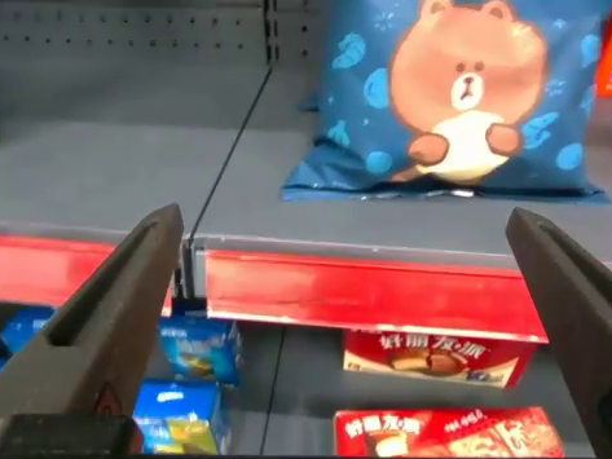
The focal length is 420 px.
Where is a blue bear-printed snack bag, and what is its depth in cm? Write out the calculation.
Position in the image: (456, 92)
Opposite edges: (318, 99), (593, 99)
Apparent size = 593 - 318 = 275 px
Real size ≈ 16.2 cm
Distance from the camera = focal length × real size / apparent size = 420 × 16.2 / 275 = 24.7 cm
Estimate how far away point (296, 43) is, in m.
0.456
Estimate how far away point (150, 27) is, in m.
0.456
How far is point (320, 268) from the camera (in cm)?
24.1
